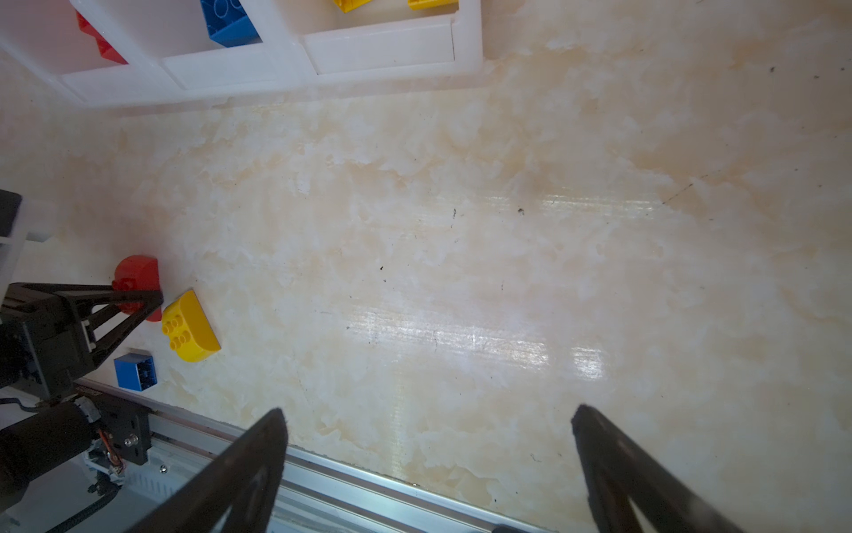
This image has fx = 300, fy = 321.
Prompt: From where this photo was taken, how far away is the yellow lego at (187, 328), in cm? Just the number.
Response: 28.7

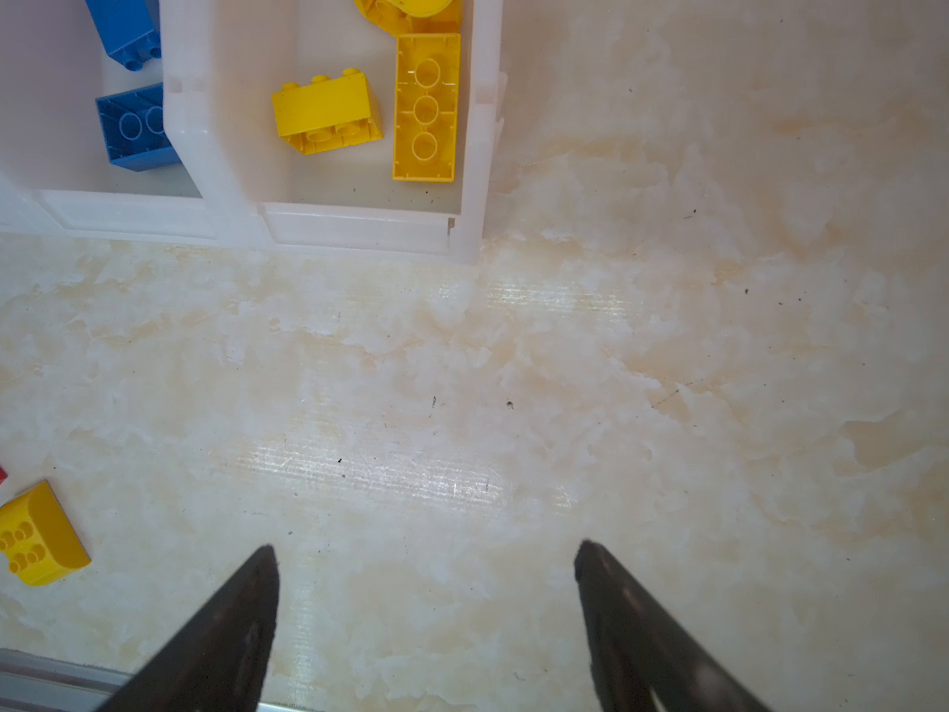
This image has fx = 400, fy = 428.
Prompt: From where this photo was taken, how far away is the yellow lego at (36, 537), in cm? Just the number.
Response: 26.5

